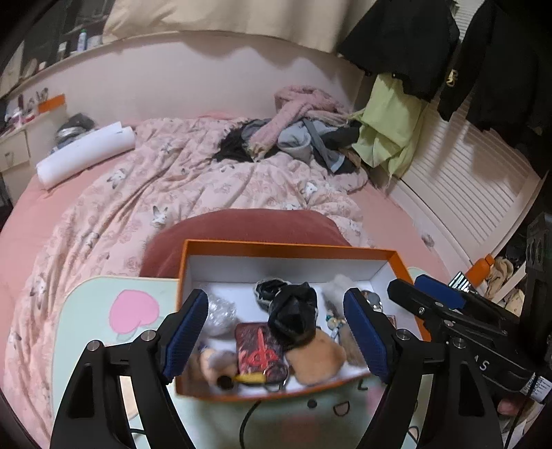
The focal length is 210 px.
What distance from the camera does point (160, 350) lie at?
0.063m

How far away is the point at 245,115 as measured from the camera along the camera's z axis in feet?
3.496

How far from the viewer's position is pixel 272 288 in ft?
0.644

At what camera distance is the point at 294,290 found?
16.4cm

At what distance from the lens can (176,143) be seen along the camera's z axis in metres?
0.708

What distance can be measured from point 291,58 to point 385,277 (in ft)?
3.896

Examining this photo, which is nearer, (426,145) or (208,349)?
(208,349)

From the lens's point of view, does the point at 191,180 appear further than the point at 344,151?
No

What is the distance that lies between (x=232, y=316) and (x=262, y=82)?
46.54 inches

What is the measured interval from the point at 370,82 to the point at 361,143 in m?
0.510

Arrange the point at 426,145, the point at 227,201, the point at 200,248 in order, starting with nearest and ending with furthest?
1. the point at 200,248
2. the point at 227,201
3. the point at 426,145

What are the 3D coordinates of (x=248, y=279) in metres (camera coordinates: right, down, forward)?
(-0.029, 0.048, 0.220)

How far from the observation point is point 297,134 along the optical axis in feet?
2.460

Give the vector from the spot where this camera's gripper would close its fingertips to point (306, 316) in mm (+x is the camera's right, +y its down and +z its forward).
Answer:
(24, 27, 21)

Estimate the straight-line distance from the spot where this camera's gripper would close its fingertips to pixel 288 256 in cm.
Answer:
7.6

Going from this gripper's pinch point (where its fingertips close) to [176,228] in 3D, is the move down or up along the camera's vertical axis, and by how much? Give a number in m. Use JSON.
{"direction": "up", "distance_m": 0.043}

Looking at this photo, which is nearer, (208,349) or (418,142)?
(208,349)

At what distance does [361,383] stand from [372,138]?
98.5 centimetres

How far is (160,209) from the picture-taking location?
0.446 m

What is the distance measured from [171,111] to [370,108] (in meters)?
1.027

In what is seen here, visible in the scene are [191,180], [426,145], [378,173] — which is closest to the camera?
[191,180]

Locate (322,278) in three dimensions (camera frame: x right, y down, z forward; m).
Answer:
(0.055, 0.052, 0.241)

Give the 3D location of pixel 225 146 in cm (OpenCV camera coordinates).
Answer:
(-20.5, -35.5, 79.5)

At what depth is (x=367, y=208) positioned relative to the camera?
0.788m

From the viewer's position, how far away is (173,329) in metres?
0.074

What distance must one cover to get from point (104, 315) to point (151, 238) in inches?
9.84

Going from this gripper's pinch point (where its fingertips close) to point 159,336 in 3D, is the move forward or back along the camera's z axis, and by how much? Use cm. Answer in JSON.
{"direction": "back", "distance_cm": 6.2}
